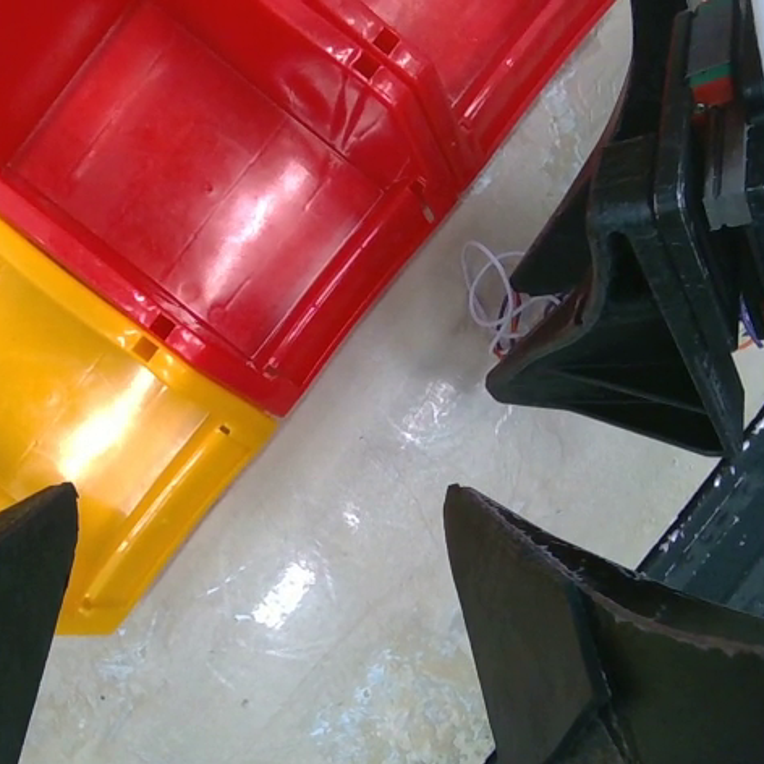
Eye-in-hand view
Suppose the gripper extends 9 centimeters forward. Do the fingertips end up beyond the point level with the red plastic bin at [235, 165]? (yes/no) No
From the camera's perspective, does the hand sit right or left of the red plastic bin at [235, 165]? Right
